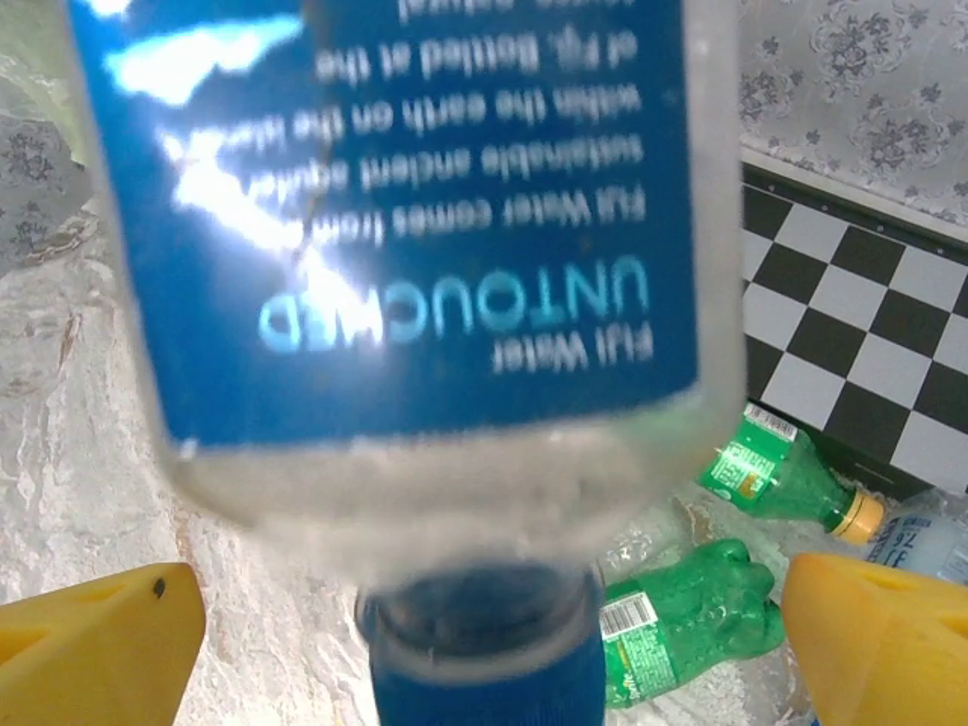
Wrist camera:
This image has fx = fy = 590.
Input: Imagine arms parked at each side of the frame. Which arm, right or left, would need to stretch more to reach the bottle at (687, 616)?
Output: Left.
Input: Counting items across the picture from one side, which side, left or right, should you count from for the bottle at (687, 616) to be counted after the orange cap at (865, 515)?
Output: Right.
